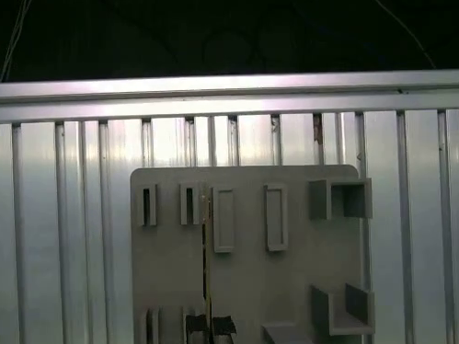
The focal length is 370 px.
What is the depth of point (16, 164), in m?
0.335
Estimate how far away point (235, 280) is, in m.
0.326
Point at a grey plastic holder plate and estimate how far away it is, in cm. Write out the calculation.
Pixel: (275, 254)
Endpoints: (133, 272), (361, 268)
Apparent size = √((361 − 133)² + (272 − 268)²) = 228 px
True size ≈ 20.7 cm
Depth = focal length × true size / apparent size = 370 × 20.7 / 228 = 33.6 cm
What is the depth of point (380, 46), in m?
1.178
